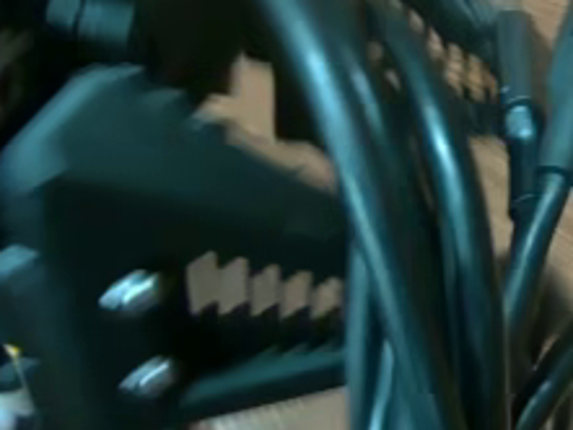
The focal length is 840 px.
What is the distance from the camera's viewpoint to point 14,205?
12.4 cm

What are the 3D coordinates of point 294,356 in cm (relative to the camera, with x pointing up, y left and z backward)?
(-2.3, -0.2, -14.0)

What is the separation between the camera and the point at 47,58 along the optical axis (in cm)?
14.3

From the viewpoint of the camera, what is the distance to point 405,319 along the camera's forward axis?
78 mm

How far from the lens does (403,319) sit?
7.8 cm

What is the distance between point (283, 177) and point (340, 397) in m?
0.484

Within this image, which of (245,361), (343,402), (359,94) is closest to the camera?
(359,94)

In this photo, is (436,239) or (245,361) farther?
(245,361)

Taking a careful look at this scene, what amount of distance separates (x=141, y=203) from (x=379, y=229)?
50 millimetres

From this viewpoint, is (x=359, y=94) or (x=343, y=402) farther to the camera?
(x=343, y=402)

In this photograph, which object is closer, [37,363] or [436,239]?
[436,239]

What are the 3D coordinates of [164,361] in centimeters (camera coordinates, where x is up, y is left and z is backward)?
(-2.3, 1.8, -14.1)

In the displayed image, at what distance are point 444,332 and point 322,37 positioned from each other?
1.19 inches

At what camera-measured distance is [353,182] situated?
0.078m

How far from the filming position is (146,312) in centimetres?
13.4

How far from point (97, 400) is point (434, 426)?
8.0 centimetres

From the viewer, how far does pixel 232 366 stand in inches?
5.66

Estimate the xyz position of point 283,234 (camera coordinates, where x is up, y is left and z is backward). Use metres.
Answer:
(-0.003, 0.000, -0.118)

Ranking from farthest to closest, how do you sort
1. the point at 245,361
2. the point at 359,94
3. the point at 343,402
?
the point at 343,402 → the point at 245,361 → the point at 359,94

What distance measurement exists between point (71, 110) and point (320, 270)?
0.039 m

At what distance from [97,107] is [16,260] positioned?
26 mm

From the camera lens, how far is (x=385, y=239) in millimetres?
78

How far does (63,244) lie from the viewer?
0.124m
